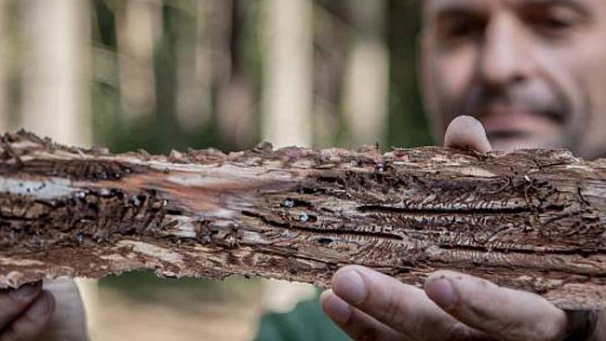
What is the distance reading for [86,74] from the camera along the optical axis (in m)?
9.17

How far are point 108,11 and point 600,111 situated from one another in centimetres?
1777

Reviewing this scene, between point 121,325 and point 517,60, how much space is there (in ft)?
31.7

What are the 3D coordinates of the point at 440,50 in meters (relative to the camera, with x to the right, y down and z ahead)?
(0.42, -0.36, 2.50)

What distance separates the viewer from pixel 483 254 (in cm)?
139

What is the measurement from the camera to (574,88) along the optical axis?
7.58 ft

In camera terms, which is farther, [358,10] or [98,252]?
[358,10]

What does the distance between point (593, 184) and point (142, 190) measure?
772 mm

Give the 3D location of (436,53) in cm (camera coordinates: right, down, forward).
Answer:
(41, -36, 253)

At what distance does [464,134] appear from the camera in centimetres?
140

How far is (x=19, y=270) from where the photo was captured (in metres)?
1.42

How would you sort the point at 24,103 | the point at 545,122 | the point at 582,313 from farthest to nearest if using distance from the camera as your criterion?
the point at 24,103
the point at 545,122
the point at 582,313

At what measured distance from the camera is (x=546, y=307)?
121cm

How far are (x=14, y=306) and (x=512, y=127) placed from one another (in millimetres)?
1429

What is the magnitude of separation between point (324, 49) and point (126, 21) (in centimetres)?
709

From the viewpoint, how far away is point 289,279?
4.67 ft

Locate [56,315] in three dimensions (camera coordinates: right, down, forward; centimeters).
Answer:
(-48, 28, 160)

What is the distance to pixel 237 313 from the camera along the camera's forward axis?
1161cm

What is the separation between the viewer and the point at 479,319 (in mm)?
1192

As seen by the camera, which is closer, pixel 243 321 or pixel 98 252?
pixel 98 252

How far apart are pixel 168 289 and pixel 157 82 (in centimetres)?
624

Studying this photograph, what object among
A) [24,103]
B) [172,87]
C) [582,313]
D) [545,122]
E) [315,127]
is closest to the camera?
[582,313]

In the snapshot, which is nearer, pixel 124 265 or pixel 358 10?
pixel 124 265
